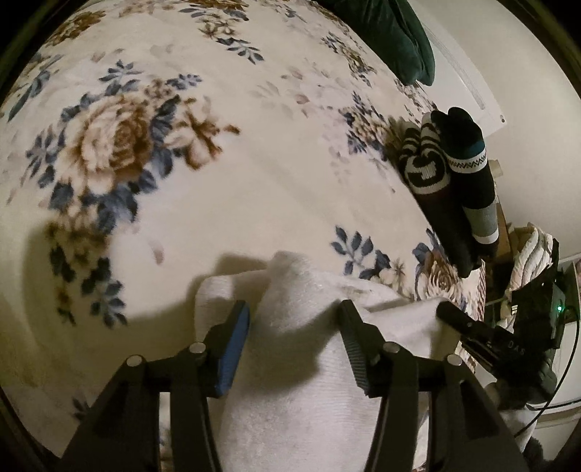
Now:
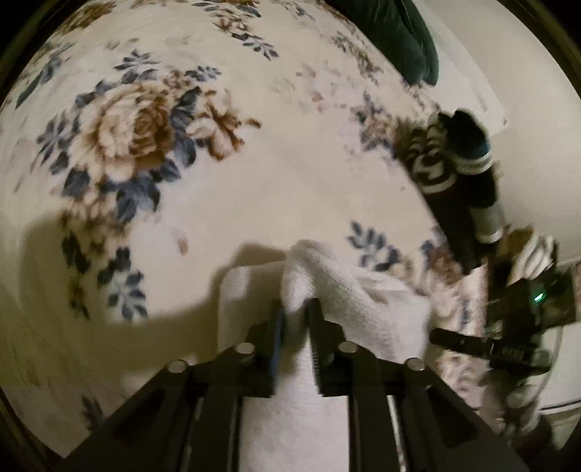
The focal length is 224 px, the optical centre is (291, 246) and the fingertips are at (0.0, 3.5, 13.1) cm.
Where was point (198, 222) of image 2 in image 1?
[174, 232]
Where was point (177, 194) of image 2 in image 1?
[154, 205]
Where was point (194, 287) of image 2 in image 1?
[170, 296]
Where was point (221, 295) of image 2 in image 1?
[196, 305]
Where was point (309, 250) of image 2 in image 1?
[284, 261]
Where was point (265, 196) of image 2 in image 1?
[243, 204]
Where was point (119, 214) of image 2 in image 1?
[100, 225]
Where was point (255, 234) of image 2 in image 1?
[231, 243]
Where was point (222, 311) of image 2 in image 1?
[198, 320]
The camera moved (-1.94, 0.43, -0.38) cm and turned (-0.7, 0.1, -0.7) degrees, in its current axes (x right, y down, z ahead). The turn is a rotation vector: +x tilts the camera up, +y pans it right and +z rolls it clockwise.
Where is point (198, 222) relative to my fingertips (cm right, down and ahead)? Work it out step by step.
Same point in image 1: (174, 232)
Lens distortion: too large to triangulate
Depth ~ 15.5 cm
Right of the camera ~ -6.9 cm
Down from the camera ~ -1.8 cm
Offset = (right, down, depth) - fingertips = (-6.9, -1.8, 15.5) - (0.0, 3.5, 13.1) = (-6.9, -5.3, 2.4) cm
Would the fingertips close on that exact spot? no
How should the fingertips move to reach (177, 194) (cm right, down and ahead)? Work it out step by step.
Same point in image 1: (154, 205)
Lens distortion: too large to triangulate
Depth ~ 14.9 cm
Right of the camera ~ -8.6 cm
Down from the camera ~ -3.9 cm
Offset = (right, down, depth) - fingertips = (-8.6, -3.9, 14.9) - (0.0, 3.5, 13.1) = (-8.6, -7.4, 1.8) cm
Would the fingertips close on that exact spot? no
